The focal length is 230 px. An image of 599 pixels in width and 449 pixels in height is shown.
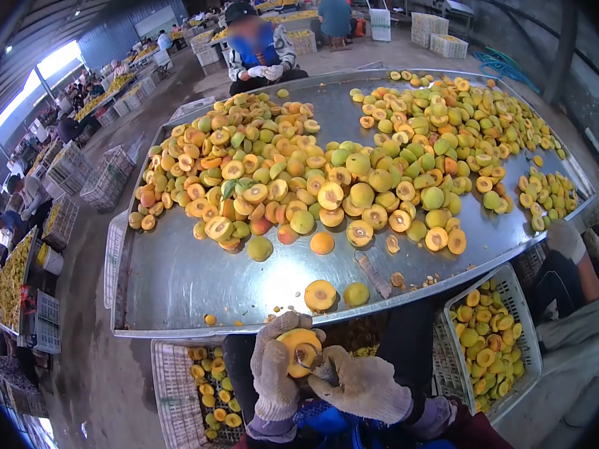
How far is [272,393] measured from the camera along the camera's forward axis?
219 millimetres

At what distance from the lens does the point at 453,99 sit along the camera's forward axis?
701 mm

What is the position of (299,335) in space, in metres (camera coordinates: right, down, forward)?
(0.000, 0.138, 0.261)

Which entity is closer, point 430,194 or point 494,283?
point 430,194

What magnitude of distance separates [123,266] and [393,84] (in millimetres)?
1491

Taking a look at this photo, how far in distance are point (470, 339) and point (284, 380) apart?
2.282 ft

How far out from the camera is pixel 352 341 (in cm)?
75.4

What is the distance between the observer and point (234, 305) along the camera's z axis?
0.563 meters

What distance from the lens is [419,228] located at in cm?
56.8

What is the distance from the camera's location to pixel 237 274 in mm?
608

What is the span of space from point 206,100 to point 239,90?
0.465 meters

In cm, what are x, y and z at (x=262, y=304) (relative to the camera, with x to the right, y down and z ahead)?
(-9.4, 20.3, 55.4)

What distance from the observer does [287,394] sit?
0.228m

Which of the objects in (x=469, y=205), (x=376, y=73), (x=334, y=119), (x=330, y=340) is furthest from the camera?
(x=376, y=73)

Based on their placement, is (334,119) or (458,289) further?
(334,119)

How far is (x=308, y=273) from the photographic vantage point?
57.9cm

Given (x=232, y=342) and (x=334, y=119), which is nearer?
(x=232, y=342)

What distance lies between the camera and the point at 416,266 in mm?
534

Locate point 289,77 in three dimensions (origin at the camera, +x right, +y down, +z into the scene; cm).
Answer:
(-6.4, -90.5, 121.1)

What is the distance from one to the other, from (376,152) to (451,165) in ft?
0.895

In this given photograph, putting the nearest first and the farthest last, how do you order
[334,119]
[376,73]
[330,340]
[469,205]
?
[469,205]
[330,340]
[334,119]
[376,73]

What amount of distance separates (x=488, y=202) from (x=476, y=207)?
0.169 feet

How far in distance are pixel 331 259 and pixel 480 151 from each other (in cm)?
70.0
